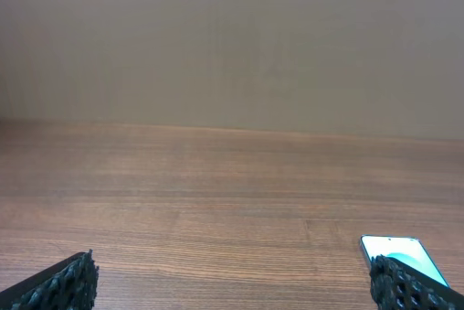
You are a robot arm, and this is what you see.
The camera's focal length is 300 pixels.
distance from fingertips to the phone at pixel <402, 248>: 0.312 m
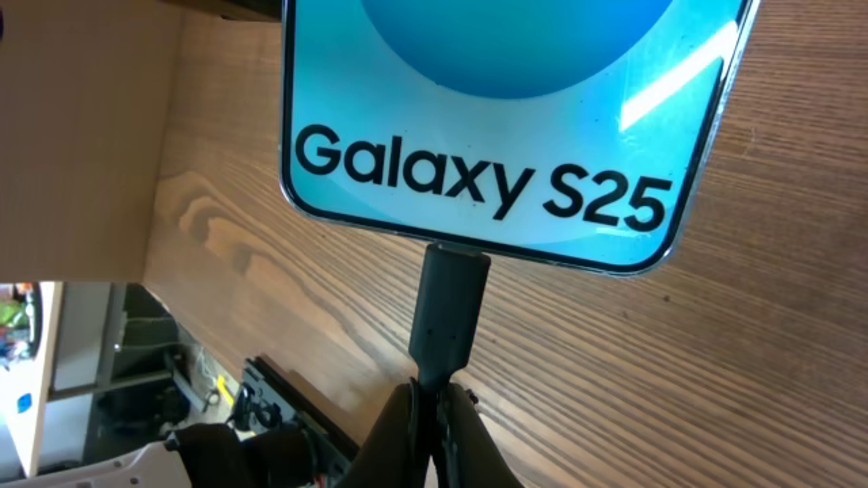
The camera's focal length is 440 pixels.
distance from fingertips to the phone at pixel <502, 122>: 0.061 m
